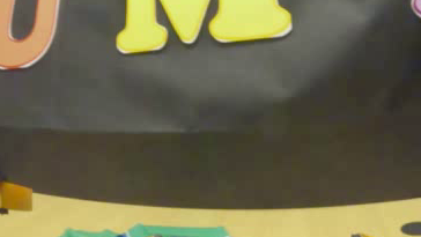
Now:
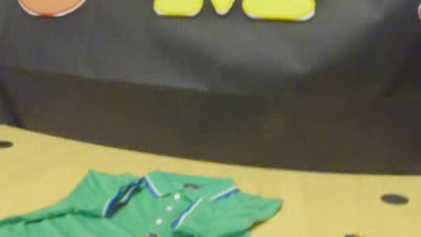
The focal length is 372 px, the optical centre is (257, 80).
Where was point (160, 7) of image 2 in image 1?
[123, 44]
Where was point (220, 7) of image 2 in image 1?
[186, 35]
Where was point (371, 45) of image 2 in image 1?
[363, 54]
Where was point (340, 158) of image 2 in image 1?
[350, 189]
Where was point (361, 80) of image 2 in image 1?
[358, 96]
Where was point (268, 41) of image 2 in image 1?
[245, 65]
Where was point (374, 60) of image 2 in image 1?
[369, 71]
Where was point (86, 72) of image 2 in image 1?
[57, 122]
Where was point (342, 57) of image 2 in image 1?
[332, 72]
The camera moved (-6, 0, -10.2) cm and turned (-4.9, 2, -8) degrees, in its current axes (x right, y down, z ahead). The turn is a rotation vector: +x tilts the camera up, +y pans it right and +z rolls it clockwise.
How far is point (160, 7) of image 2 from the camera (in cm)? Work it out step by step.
Same point in image 1: (123, 44)
Lens distortion: too large to triangulate
Depth by eye ≈ 78.3 cm
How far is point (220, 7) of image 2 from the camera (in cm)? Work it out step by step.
Same point in image 1: (186, 35)
Lens distortion: too large to triangulate
Depth by eye ≈ 75.9 cm
